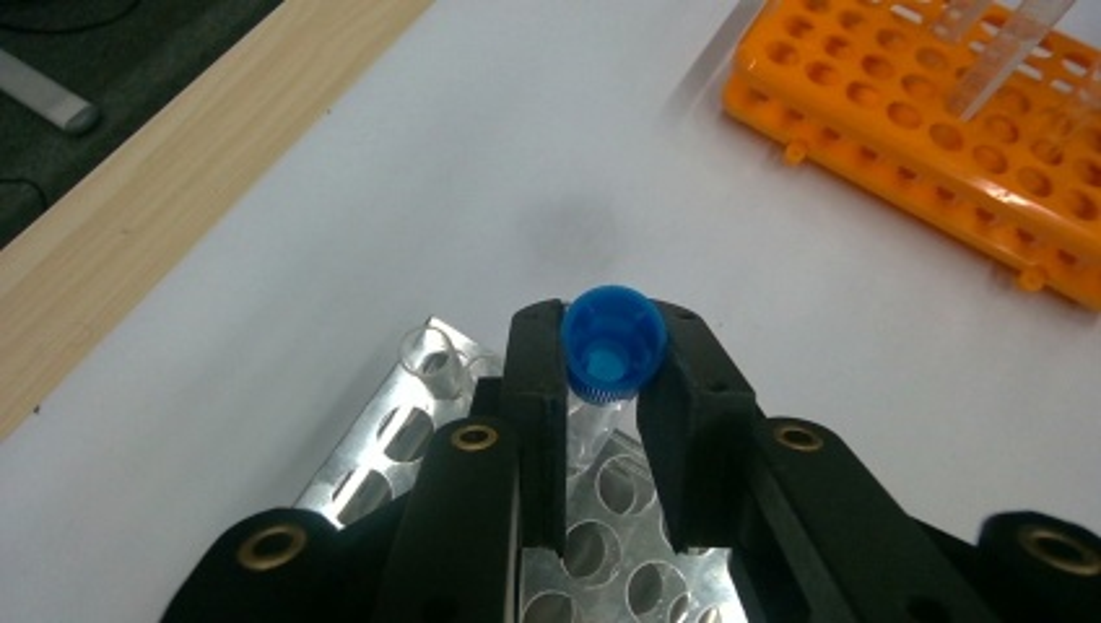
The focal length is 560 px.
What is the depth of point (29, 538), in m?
0.231
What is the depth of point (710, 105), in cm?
33.2
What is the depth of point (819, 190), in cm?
31.5
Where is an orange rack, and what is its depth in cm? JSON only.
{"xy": [847, 71], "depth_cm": 28.3}
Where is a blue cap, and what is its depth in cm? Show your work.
Location: (614, 325)
Endpoints: (605, 286), (625, 398)
Size in the image = √((625 - 605)² + (398 - 286)²) = 114 px
Physical size ≈ 1.9 cm
Depth = focal length · physical size / size in the image = 560 · 1.9 / 114 = 9.3 cm
